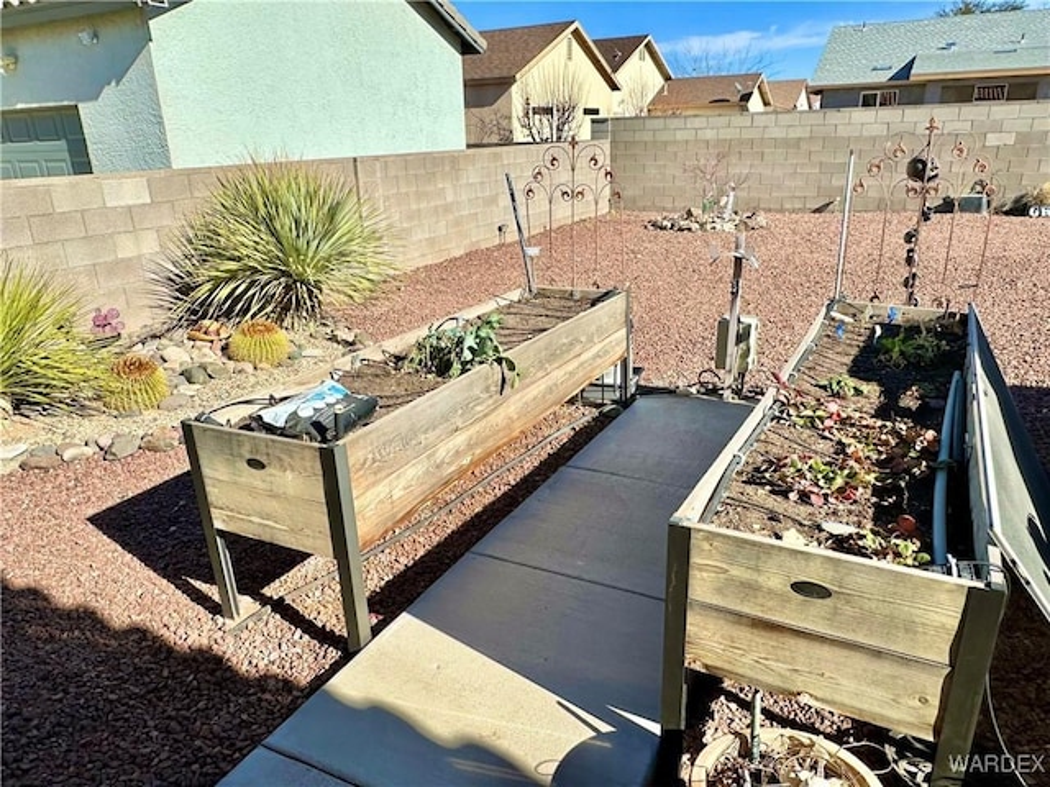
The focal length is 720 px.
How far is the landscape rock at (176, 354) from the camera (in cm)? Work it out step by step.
Opposite edges: (161, 356), (189, 353)
Real span ≈ 20.2 cm
Apparent span = √((189 - 161)² + (356 - 353)²) = 28 px
Depth = focal length · real span / apparent span = 720 · 20.2 / 28 = 519.4 cm
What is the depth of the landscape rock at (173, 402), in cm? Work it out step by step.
Opposite edges: (159, 406), (192, 398)
Real span ≈ 22.0 cm
Apparent span = √((192 - 159)² + (406 - 398)²) = 34 px
Depth = focal length · real span / apparent span = 720 · 22.0 / 34 = 465.9 cm
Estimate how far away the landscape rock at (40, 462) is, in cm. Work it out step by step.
Opposite edges: (19, 464), (62, 462)
Real span ≈ 22.5 cm
Apparent span = √((62 - 19)² + (464 - 462)²) = 43 px
Depth = focal length · real span / apparent span = 720 · 22.5 / 43 = 376.7 cm
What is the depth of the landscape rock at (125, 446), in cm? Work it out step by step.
Opposite edges: (104, 450), (141, 445)
Real span ≈ 20.3 cm
Apparent span = √((141 - 104)² + (450 - 445)²) = 37 px
Depth = focal length · real span / apparent span = 720 · 20.3 / 37 = 395.0 cm
